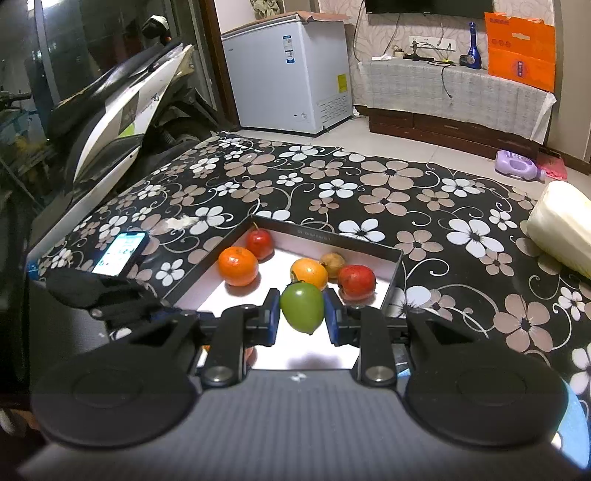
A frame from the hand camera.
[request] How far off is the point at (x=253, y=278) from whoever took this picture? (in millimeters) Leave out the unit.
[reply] 267
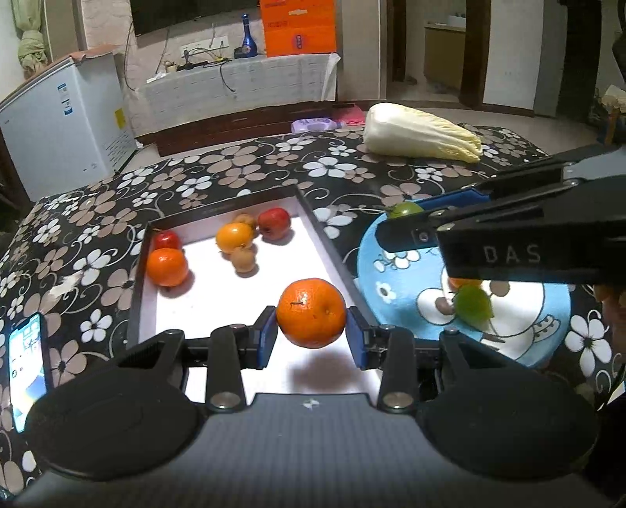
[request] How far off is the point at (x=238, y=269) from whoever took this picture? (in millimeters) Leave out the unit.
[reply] 267
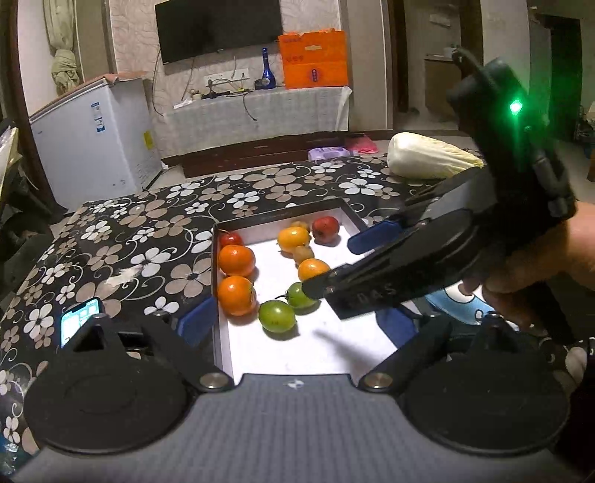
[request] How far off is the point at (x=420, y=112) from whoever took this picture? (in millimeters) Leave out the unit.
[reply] 3113
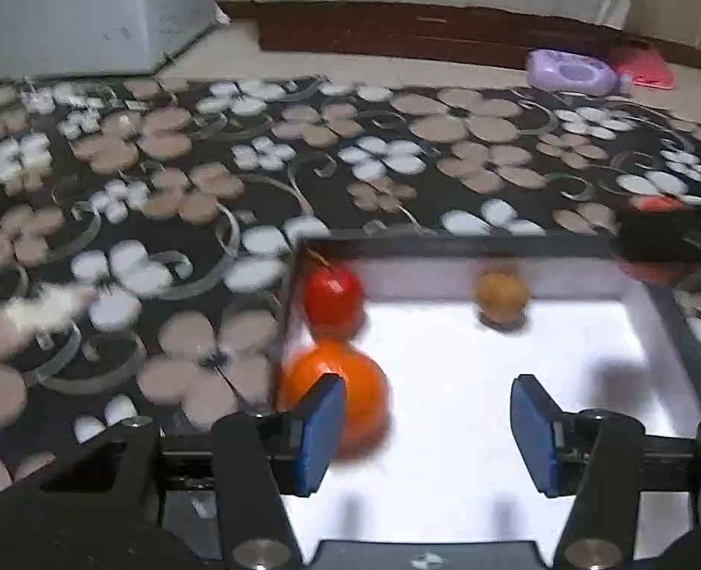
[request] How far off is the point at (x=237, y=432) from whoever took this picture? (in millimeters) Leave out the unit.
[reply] 97
